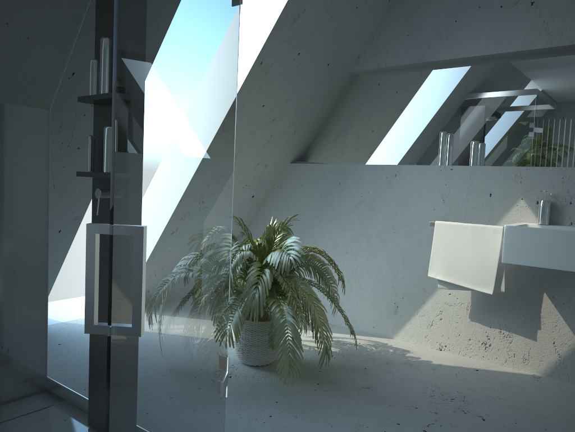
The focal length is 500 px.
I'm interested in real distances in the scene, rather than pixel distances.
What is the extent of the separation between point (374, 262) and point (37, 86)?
7.88 ft

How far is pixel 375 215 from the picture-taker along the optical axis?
3.58 metres

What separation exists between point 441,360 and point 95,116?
8.03 feet

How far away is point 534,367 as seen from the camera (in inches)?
117

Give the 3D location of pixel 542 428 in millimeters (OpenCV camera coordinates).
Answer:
(1166, 970, 2280)

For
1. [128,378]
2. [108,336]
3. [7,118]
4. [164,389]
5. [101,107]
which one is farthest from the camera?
[7,118]

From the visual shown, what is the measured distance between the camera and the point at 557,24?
285 cm

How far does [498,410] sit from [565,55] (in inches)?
80.5

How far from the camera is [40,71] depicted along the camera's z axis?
2.22m

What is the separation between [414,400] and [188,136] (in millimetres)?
2031

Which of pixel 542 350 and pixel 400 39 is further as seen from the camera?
pixel 400 39

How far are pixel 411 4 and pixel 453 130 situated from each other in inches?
35.5

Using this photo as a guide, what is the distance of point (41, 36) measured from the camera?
6.96ft

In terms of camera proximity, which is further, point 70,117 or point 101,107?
point 70,117

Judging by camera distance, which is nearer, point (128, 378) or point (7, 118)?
point (128, 378)

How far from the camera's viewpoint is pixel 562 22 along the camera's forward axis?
2831 millimetres

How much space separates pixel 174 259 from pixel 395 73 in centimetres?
302

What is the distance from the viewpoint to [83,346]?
2246 mm

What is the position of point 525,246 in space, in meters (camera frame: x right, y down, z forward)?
(1.25, 0.16, 2.61)

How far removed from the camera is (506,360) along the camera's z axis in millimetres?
3059

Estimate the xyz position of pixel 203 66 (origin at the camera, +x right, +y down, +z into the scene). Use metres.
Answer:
(-0.19, -0.34, 1.13)

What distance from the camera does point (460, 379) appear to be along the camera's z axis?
2.83 meters

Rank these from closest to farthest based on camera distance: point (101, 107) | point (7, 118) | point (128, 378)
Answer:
point (128, 378)
point (101, 107)
point (7, 118)
